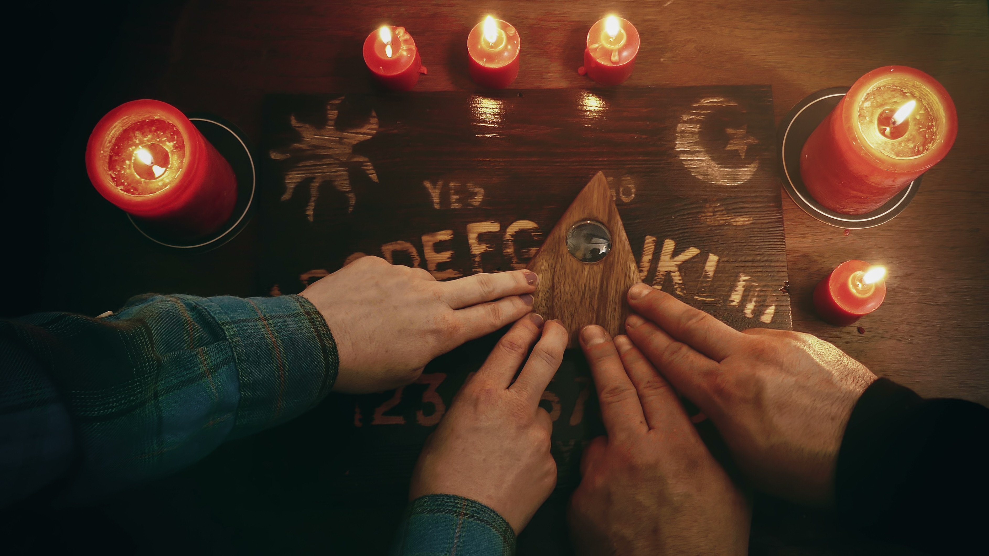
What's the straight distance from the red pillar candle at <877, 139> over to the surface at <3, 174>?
65.2 cm
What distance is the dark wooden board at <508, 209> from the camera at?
40.3 cm
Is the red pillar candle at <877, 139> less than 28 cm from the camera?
no
